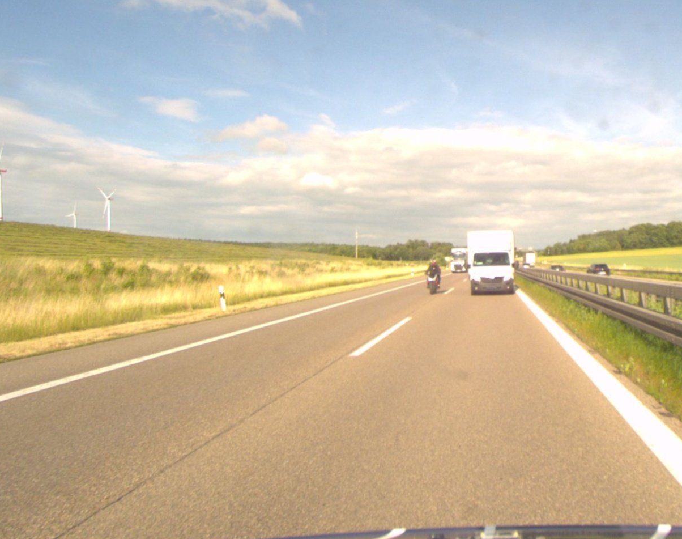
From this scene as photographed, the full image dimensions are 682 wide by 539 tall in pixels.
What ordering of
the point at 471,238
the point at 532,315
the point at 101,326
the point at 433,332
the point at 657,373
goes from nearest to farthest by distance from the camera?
the point at 657,373
the point at 433,332
the point at 532,315
the point at 101,326
the point at 471,238

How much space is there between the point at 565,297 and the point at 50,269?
3722 cm

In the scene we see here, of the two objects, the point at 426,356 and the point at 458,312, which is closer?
the point at 426,356

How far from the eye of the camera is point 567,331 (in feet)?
35.2

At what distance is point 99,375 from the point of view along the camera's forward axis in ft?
33.3

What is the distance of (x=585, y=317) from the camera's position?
11.2 meters

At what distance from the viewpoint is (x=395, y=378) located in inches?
299

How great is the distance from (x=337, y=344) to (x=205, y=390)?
147 inches

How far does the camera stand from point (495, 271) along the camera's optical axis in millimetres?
22821

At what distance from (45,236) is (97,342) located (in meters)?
61.9

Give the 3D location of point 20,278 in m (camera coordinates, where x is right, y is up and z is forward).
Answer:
(-16.81, -0.51, 35.52)

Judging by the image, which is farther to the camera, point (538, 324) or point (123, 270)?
point (123, 270)

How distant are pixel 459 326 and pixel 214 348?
5595 millimetres

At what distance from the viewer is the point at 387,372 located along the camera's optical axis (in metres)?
8.06

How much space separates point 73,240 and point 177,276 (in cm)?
3457

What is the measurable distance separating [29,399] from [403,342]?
19.3 feet

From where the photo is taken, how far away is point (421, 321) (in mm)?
14666

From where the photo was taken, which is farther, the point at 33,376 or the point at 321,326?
the point at 321,326

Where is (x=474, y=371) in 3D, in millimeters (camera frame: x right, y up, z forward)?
(2056, -1545, 7554)

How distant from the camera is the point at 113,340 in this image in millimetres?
15061

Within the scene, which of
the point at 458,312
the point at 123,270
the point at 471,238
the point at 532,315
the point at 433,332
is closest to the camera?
the point at 433,332

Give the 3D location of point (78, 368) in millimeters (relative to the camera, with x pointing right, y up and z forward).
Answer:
(-4381, -1789, 11089)

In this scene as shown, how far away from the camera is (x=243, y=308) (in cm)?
2382
